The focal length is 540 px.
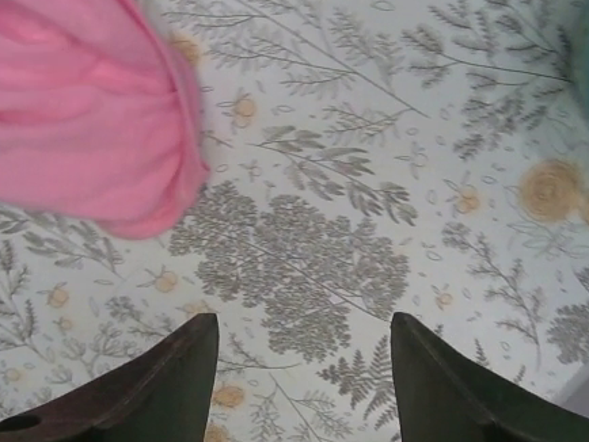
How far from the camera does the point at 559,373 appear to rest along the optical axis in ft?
1.198

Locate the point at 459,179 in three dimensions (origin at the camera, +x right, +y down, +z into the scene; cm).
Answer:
(10.0, -2.5, 32.3)

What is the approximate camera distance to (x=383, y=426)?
14.69 inches

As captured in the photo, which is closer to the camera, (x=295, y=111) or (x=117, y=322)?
(x=295, y=111)

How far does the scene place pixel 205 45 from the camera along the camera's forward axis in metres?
0.297

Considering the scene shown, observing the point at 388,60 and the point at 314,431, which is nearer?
the point at 388,60

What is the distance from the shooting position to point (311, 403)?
36.5 centimetres

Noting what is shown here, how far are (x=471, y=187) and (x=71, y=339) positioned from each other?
0.272 m

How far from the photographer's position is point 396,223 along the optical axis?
1.080ft

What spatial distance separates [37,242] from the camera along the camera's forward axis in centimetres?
32.5

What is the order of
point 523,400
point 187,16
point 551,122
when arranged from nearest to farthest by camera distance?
point 523,400, point 187,16, point 551,122

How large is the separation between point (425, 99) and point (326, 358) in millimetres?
177

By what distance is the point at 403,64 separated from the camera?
0.302 metres

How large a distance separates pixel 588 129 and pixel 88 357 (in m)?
0.345

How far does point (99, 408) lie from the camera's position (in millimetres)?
80

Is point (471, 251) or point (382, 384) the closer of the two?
point (471, 251)

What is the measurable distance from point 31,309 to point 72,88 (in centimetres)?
14.5

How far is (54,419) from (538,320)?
1.128 ft

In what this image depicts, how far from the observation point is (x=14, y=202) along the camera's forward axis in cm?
29.9

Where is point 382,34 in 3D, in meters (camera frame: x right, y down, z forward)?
(0.048, -0.102, 0.298)

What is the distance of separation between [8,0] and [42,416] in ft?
0.812

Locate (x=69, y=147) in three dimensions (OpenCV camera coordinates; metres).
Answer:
(-0.120, -0.039, 0.290)

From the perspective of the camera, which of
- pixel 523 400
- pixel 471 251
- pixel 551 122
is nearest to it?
pixel 523 400
